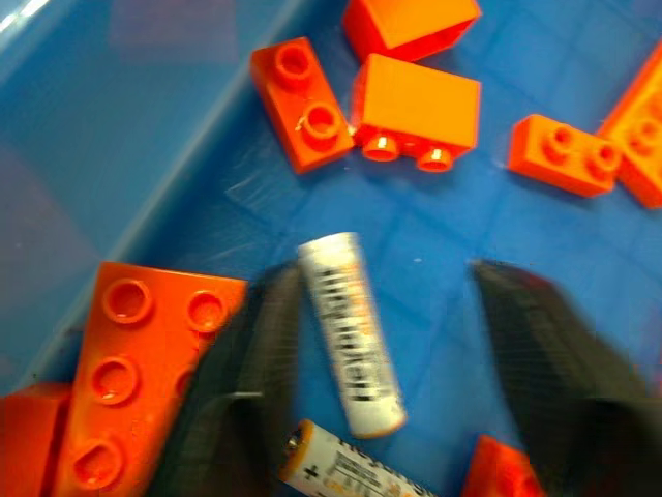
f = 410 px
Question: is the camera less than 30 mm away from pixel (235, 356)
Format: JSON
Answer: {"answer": false}

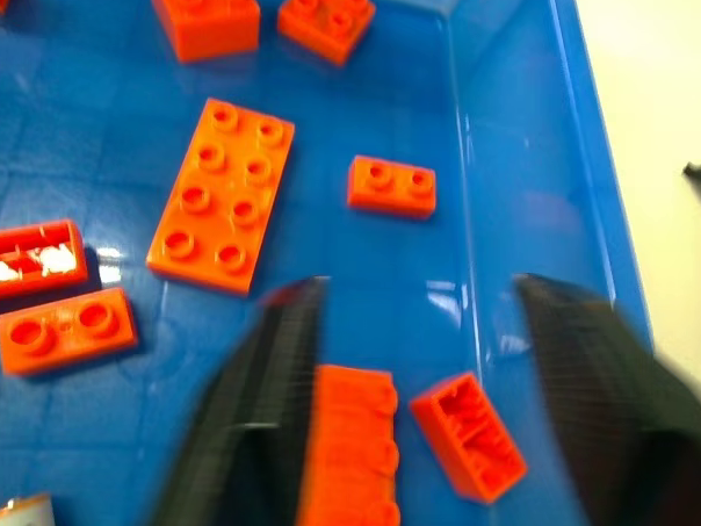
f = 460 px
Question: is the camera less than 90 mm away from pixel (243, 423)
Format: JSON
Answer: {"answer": true}

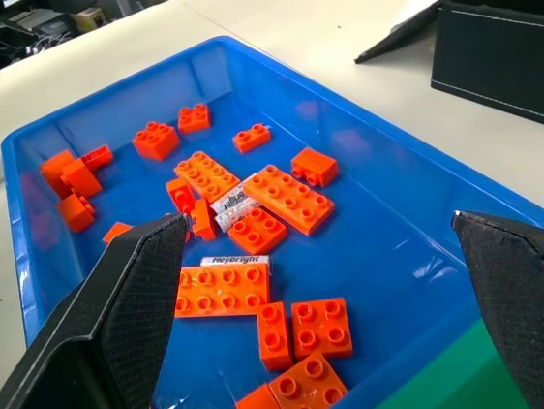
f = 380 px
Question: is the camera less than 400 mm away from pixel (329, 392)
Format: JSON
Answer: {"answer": true}

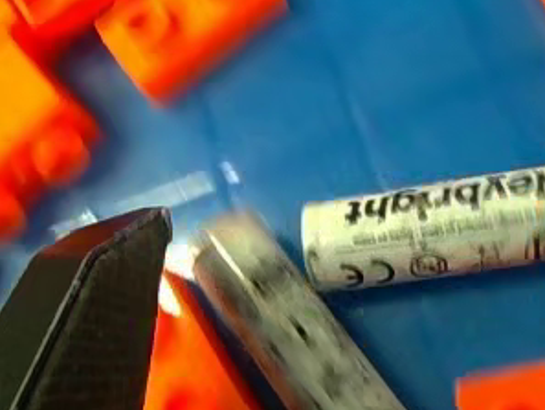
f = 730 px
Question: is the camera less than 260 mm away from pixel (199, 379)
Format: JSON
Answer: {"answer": true}

